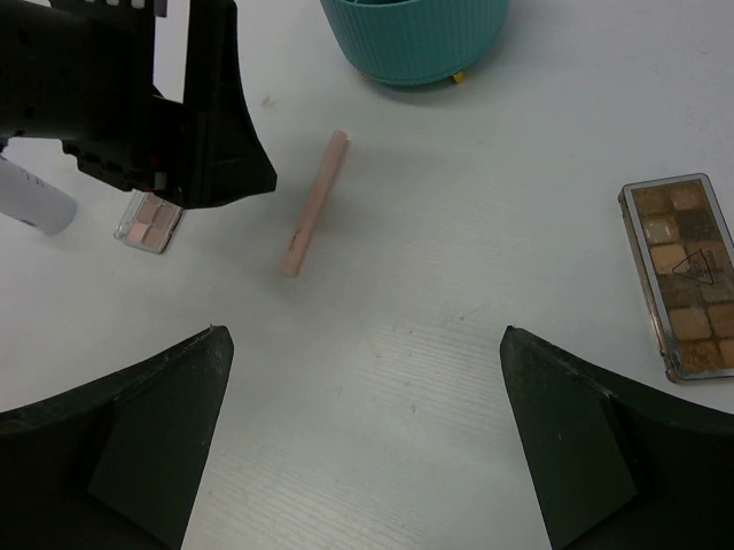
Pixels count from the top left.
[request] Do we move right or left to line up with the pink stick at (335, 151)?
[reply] Left!
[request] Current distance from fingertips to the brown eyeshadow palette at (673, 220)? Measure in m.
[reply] Around 0.246 metres to the brown eyeshadow palette at (673, 220).
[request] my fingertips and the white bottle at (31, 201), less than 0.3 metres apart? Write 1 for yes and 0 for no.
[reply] 0
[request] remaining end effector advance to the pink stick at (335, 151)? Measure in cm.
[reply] Around 24.2 centimetres forward.
